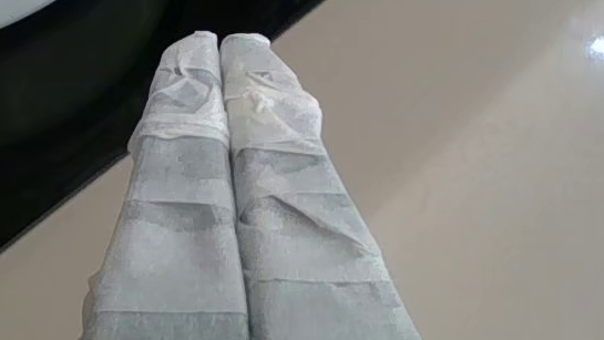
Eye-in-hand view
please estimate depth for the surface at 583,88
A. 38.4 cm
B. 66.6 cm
A.

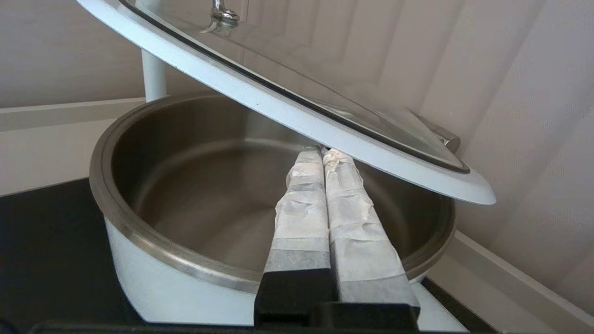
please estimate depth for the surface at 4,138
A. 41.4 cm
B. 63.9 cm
A.

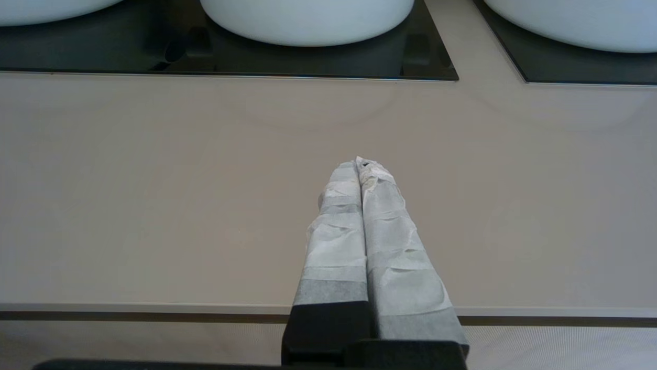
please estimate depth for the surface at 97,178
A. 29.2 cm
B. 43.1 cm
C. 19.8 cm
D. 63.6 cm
A.

